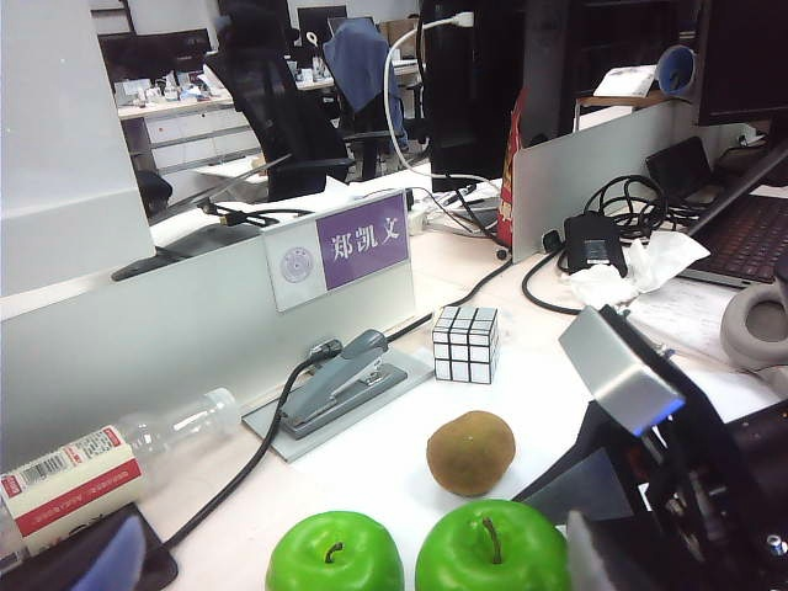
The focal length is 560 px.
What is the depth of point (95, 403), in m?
0.464
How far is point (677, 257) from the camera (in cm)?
65.8
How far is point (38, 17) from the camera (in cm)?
47.7
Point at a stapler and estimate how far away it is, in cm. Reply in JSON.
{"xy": [349, 381], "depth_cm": 53.1}
